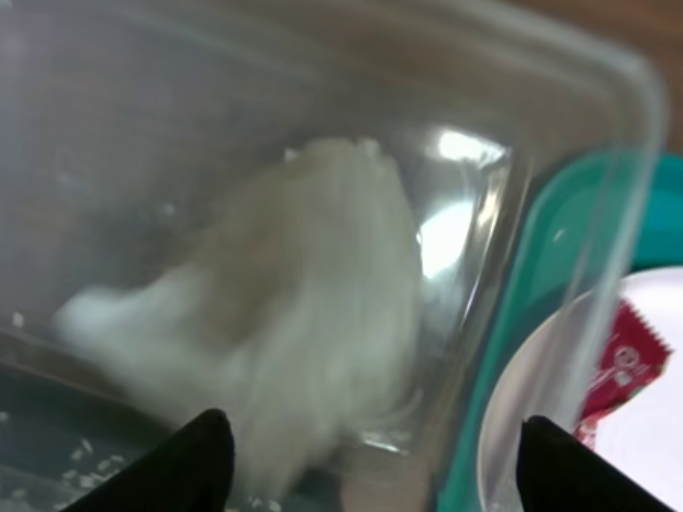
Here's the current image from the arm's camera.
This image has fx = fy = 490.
lens-to-spot at pixel column 29, row 102 distance - 25.0 centimeters
the spot at pixel column 185, row 337 camera range - 24.6 centimeters
farther one between the spot at pixel column 37, row 374 and the spot at pixel column 542, row 390 - The spot at pixel column 37, row 374
